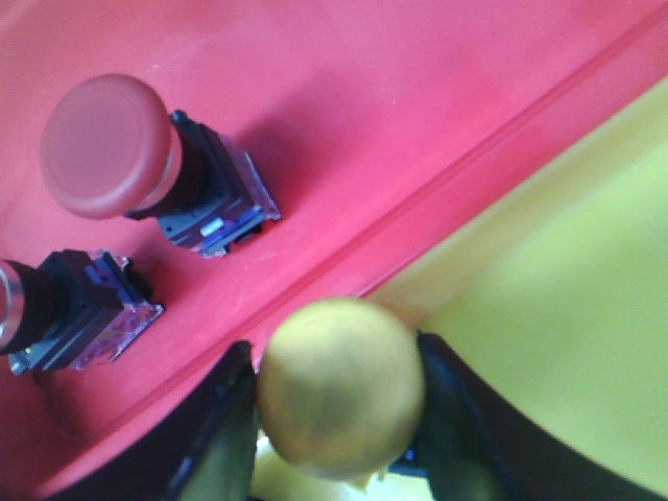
Query: If the camera were level and pointing due south, would the yellow tray seen at (x=565, y=291) be toward the west or east?
Result: west
Query: Does the right half of the photo contain more or less of the yellow tray seen at (x=565, y=291) than the left half?
Result: more
